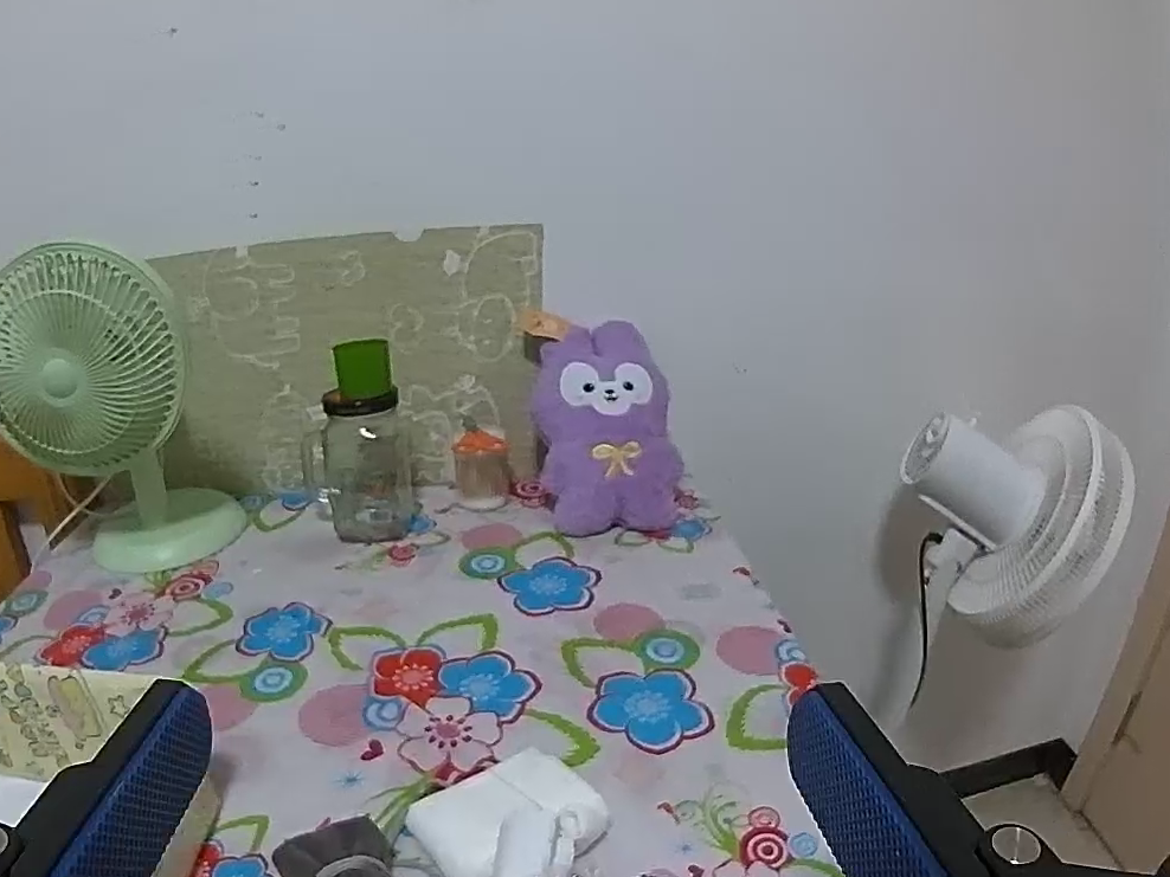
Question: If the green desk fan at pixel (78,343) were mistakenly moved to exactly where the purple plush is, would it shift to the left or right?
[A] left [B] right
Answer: B

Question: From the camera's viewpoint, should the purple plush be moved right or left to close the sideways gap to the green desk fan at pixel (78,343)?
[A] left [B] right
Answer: A

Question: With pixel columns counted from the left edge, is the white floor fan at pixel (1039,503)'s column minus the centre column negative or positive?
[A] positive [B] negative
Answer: A

